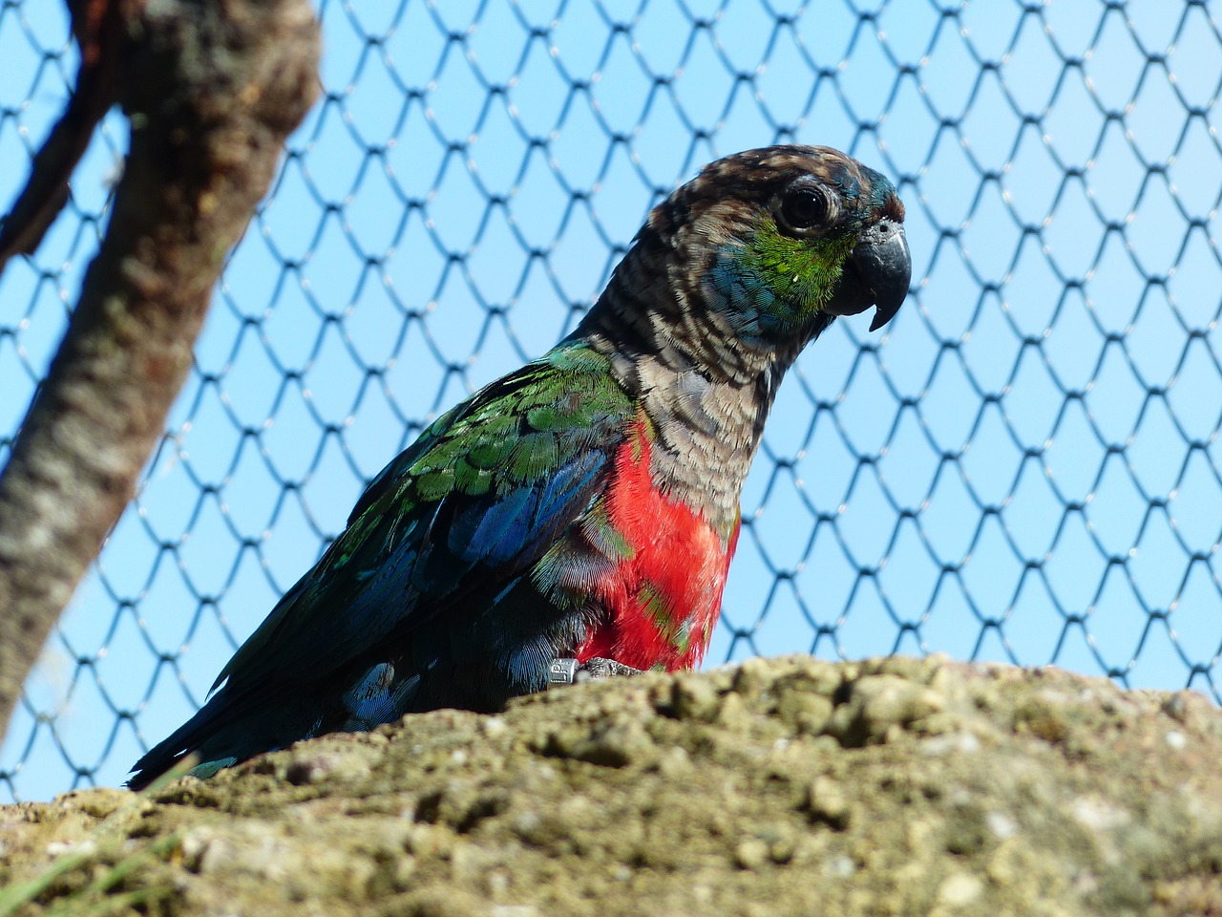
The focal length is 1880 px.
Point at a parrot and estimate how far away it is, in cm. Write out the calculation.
Position in the image: (575, 475)
Endpoints: (135, 786), (893, 187)
Size in the image = √((893 − 135)² + (786 − 187)²) = 966 px
Physical size ≈ 20.5 cm
Depth = focal length × physical size ÷ size in the image = 1880 × 20.5 ÷ 966 = 39.9 cm
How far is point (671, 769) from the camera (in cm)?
27.4
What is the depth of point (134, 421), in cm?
23.2
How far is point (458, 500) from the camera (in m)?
0.40
